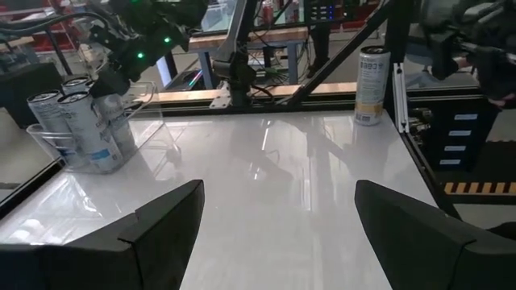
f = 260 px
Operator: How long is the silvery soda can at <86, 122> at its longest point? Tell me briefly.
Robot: 6.4 inches.
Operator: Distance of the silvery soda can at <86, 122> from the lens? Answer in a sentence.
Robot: It's 18.8 inches away.
